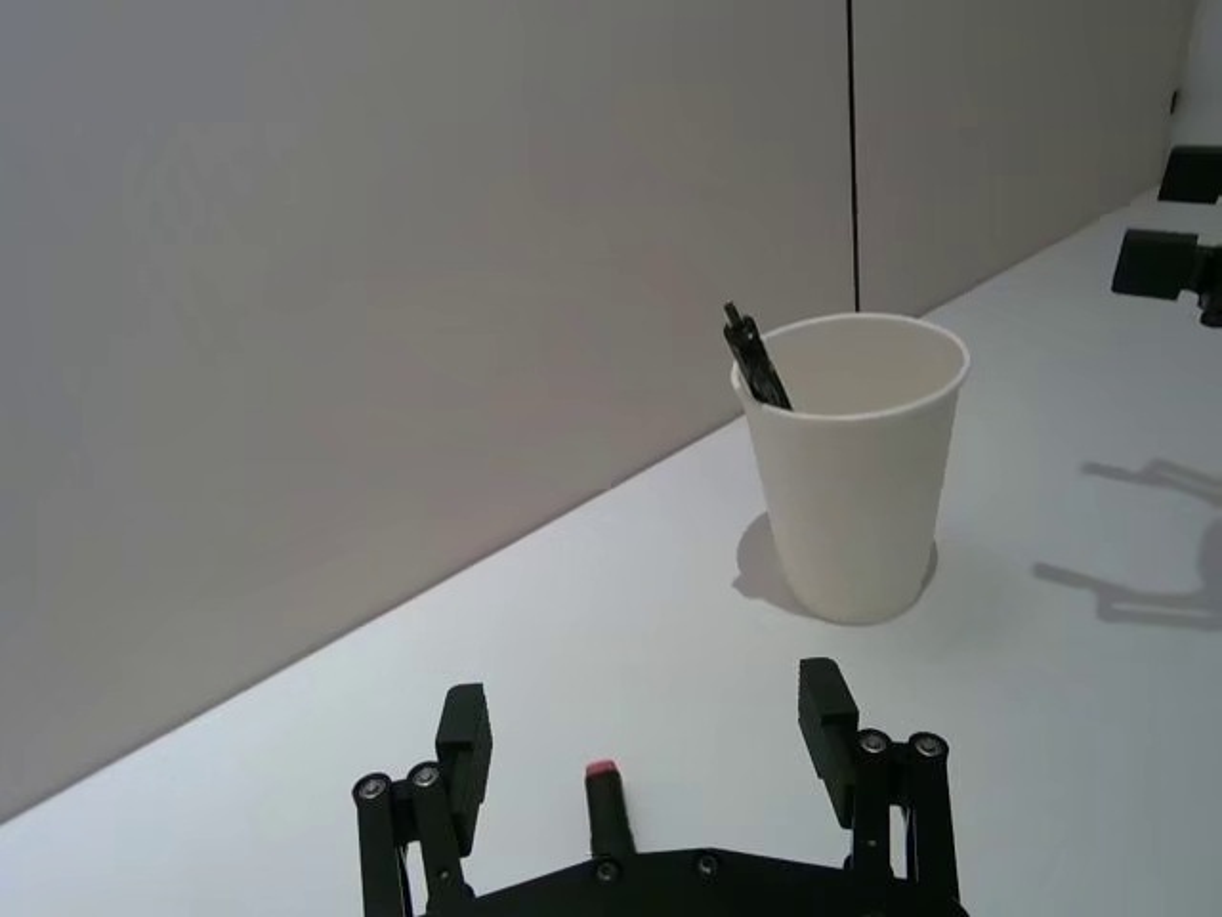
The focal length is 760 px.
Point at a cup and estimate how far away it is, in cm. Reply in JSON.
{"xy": [850, 463], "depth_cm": 27.2}
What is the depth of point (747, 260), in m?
0.461
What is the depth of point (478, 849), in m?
0.270
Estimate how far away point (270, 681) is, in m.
0.353
